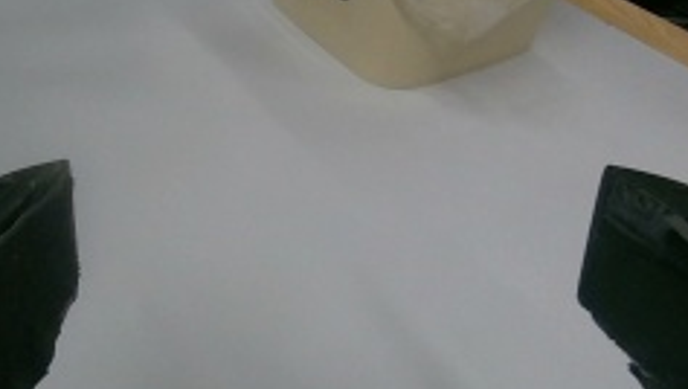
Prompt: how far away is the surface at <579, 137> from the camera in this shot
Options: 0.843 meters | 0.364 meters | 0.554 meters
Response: 0.364 meters

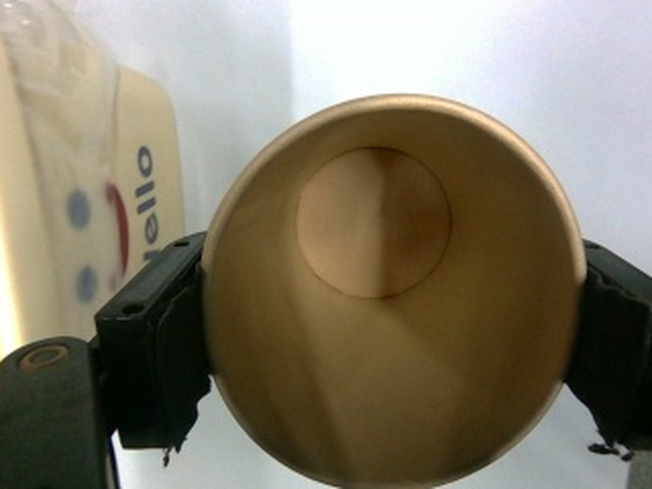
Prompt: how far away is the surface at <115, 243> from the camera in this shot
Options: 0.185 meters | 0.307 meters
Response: 0.185 meters

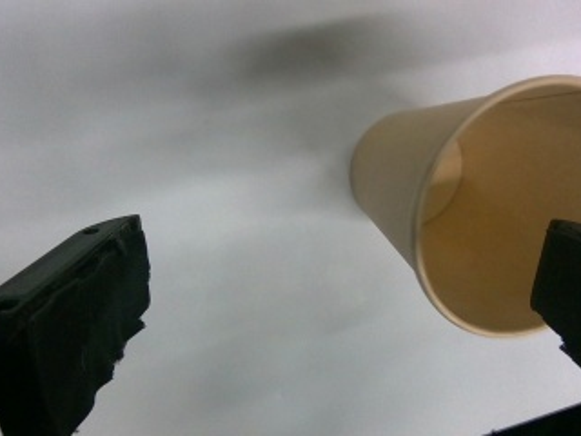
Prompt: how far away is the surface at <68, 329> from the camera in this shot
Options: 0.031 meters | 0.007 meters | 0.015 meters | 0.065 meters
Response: 0.065 meters

